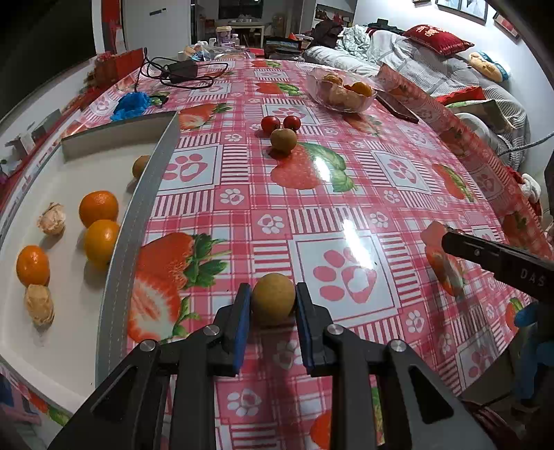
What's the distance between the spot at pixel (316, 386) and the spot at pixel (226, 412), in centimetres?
roughly 5.4 centimeters
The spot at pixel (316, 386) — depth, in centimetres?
roughly 10.0 centimeters
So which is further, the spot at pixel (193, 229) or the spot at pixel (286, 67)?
the spot at pixel (286, 67)
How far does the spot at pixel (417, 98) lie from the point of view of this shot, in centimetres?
roughly 38.4 centimeters
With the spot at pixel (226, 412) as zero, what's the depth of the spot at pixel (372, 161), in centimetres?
roughly 13.5 centimeters
